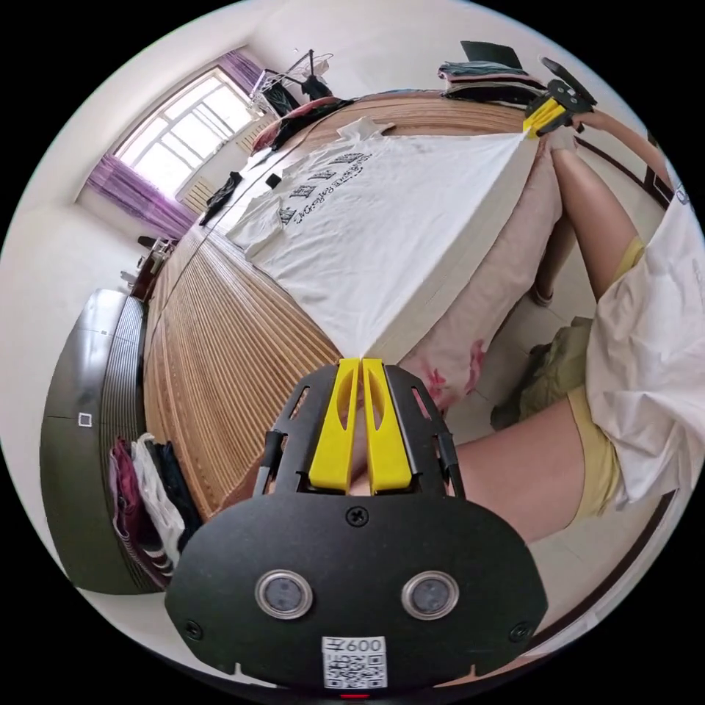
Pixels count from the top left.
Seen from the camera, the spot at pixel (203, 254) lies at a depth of 106.6 centimetres.
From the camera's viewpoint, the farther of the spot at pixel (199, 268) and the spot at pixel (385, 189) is the spot at pixel (199, 268).
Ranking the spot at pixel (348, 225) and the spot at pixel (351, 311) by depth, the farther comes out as the spot at pixel (348, 225).
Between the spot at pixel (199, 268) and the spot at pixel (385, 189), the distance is 118.9 centimetres.
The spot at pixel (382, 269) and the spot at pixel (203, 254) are 135.7 centimetres apart.
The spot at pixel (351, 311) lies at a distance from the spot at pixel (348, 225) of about 29.6 centimetres.
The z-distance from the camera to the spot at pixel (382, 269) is 44.2 centimetres.
